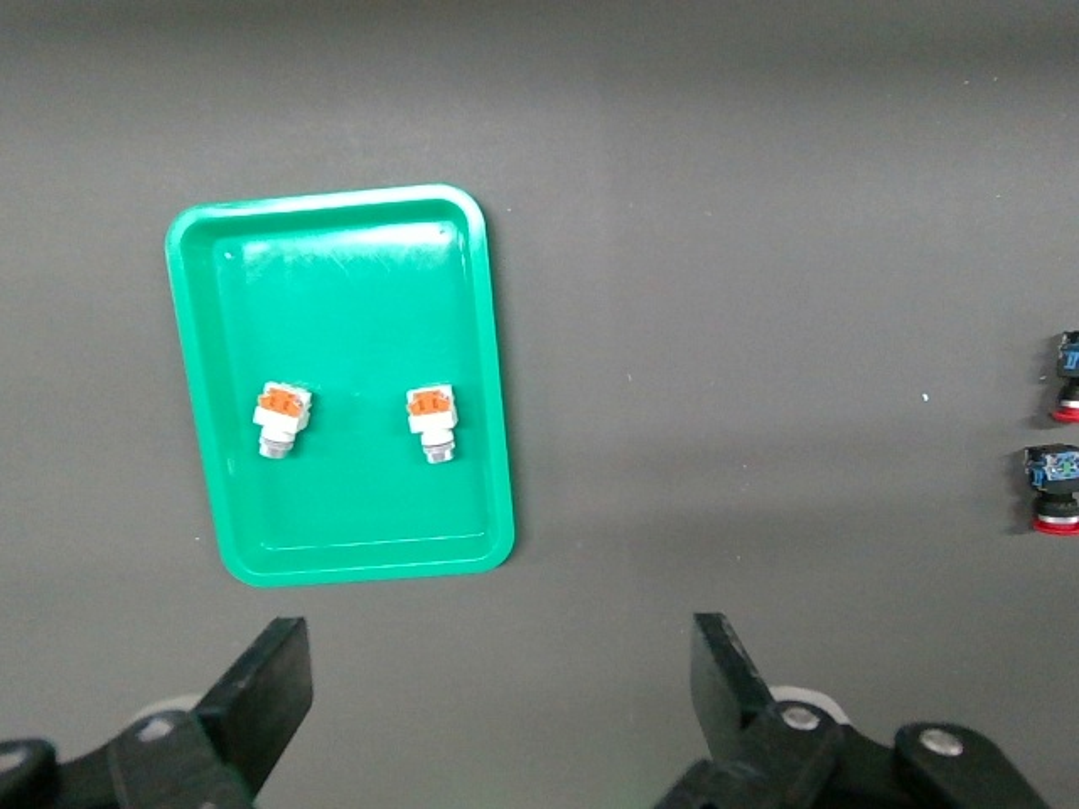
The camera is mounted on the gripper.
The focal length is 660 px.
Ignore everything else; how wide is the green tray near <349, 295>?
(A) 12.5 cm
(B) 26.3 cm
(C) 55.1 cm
(B)
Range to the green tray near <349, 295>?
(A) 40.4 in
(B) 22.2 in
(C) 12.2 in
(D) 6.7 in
(B)
